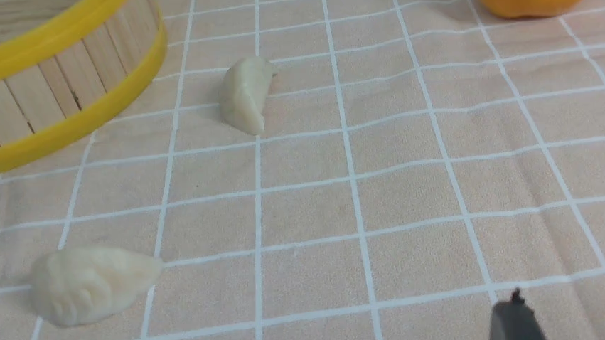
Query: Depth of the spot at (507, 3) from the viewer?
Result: Looks like 0.387 m.
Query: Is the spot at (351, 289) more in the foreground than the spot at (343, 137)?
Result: yes
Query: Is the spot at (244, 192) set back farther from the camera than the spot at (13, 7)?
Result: no
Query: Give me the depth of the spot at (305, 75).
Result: 0.398 m.
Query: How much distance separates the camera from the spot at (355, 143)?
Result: The spot at (355, 143) sits about 0.342 m away.
